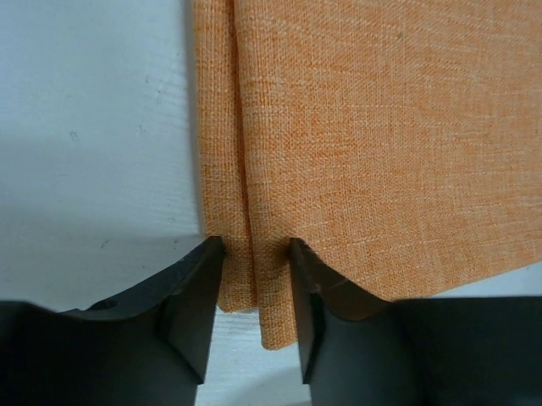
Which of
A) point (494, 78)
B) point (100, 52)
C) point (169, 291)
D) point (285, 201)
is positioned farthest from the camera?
point (494, 78)

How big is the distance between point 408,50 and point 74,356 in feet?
0.65

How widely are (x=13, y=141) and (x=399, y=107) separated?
0.18m

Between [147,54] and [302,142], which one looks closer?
[147,54]

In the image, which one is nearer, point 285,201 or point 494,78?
point 285,201

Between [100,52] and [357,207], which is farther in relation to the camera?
[357,207]

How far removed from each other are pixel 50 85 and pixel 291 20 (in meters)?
0.10

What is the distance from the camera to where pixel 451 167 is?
0.20 metres

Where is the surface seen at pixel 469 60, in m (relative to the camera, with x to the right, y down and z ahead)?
(0.118, -0.088, 0.196)

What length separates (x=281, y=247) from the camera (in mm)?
153

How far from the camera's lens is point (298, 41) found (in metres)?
0.15

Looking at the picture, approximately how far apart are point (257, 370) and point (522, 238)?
0.21 m

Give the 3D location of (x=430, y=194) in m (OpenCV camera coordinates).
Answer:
(0.094, -0.008, 0.198)

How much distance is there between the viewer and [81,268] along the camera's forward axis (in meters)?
0.14

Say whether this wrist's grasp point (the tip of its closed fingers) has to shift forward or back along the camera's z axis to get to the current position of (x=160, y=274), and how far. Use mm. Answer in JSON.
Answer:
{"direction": "back", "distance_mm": 51}

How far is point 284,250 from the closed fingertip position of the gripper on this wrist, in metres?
0.01

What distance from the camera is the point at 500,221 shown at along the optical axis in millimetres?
227

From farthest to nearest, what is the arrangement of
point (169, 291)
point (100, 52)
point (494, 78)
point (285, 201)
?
point (494, 78), point (285, 201), point (100, 52), point (169, 291)

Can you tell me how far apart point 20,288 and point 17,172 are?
0.04 meters

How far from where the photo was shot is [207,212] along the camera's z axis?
0.15m

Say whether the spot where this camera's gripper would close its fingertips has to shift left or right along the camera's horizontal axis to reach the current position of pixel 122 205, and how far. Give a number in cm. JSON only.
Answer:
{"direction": "left", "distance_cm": 5.7}

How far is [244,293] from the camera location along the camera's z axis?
5.99 inches

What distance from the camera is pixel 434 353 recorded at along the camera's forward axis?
1.24 inches

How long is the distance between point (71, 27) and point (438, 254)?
0.21m

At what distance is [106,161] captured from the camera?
0.13m

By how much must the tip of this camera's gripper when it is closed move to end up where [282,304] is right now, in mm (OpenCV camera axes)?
(10, 30, 8)

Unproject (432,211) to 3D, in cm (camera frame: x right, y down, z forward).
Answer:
(9.6, 0.2, 19.9)
